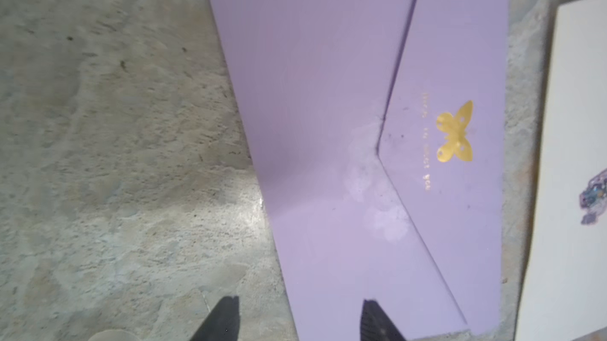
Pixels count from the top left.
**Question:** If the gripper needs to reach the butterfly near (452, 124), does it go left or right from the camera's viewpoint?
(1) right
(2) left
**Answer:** 1

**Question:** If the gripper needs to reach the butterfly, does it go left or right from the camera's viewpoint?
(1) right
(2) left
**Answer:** 1

